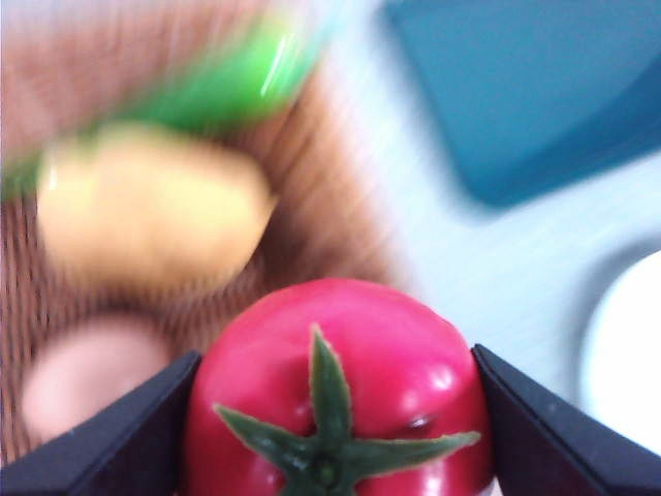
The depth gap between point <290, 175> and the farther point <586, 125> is three inches.
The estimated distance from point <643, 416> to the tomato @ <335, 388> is ten inches.
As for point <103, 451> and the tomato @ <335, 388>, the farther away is the tomato @ <335, 388>.
